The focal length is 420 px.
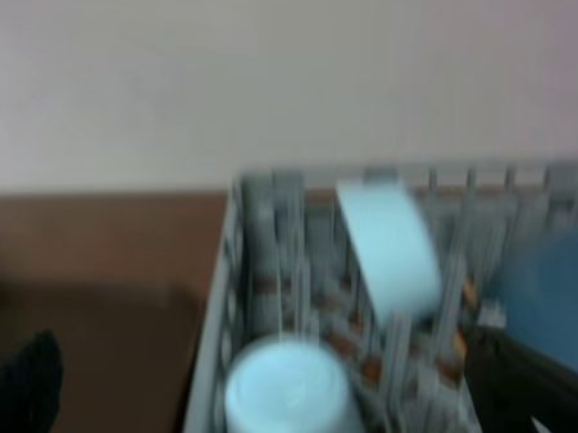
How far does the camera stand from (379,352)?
32.1 cm

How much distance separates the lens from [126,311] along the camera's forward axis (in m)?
0.380

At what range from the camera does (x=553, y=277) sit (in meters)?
0.261

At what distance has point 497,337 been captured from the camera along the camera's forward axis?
89 millimetres

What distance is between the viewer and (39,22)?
51.6 centimetres

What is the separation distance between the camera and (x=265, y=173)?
1.392 ft

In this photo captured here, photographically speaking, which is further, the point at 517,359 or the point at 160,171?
the point at 160,171

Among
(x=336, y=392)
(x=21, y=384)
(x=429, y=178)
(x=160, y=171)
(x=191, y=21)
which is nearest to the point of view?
(x=21, y=384)

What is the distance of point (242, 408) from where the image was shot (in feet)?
0.598

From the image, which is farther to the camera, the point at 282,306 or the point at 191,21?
the point at 191,21

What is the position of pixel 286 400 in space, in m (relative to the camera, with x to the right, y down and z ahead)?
(-0.002, 0.080, 0.182)

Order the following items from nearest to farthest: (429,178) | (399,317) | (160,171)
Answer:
(399,317), (429,178), (160,171)

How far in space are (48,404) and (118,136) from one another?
1.847 feet

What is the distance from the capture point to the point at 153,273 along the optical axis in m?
0.438

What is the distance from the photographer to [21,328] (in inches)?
14.12

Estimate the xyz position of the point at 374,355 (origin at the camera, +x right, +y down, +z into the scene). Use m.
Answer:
(0.064, 0.106, 0.324)

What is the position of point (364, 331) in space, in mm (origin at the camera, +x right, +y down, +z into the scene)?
(59, 91, 337)

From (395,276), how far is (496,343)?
0.179 metres

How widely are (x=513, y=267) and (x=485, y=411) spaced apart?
21.9 centimetres

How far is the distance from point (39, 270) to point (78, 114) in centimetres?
24.6

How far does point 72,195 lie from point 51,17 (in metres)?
0.254

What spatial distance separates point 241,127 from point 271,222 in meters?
0.199

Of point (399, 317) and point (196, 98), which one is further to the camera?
point (196, 98)
